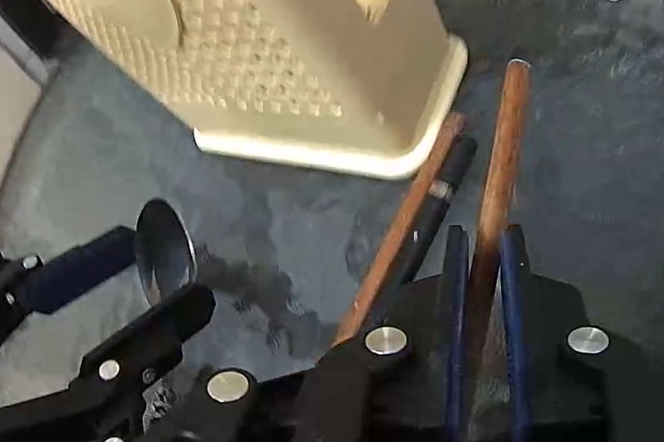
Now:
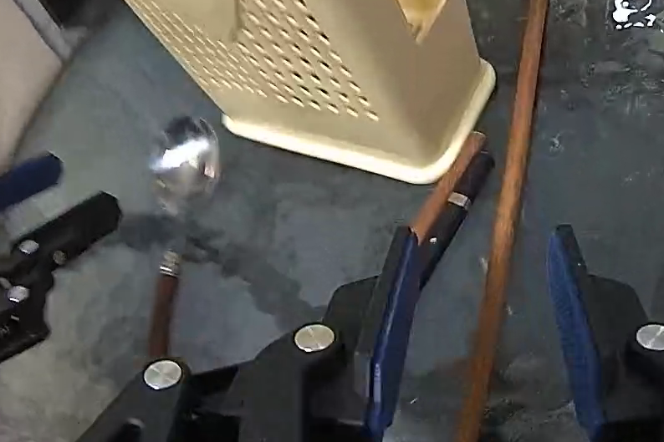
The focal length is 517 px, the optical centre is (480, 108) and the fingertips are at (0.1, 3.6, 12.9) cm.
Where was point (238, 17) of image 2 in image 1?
[180, 21]
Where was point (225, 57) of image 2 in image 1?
[177, 66]
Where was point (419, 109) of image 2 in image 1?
[383, 96]
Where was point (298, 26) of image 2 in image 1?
[242, 21]
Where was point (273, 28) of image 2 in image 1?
[217, 28]
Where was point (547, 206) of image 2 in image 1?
[538, 187]
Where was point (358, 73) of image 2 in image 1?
[312, 65]
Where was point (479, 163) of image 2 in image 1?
[460, 148]
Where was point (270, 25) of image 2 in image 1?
[214, 25]
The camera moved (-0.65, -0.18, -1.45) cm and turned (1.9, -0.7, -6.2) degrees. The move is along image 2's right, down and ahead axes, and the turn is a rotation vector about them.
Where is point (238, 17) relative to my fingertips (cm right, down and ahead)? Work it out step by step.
Match in image 1: (180, 21)
Lens distortion: too large to triangulate
Estimated depth ≈ 14.9 cm
Right of the camera ≈ -7.7 cm
Down from the camera ≈ -2.9 cm
Offset = (right, down, depth) - fingertips = (-7.7, -2.9, 14.9) - (0.1, 3.6, 12.9) = (-7.8, -6.5, 2.0) cm
Between the fingers? no
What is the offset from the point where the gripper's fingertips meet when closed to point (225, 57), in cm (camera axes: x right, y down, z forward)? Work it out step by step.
Match in image 1: (177, 66)
Lens distortion: too large to triangulate
Estimated depth ≈ 17.6 cm
Right of the camera ≈ -9.6 cm
Down from the camera ≈ -1.9 cm
Offset = (right, down, depth) - fingertips = (-9.6, -1.9, 17.6) - (0.1, 3.6, 12.9) = (-9.7, -5.5, 4.7) cm
Between the fingers? no
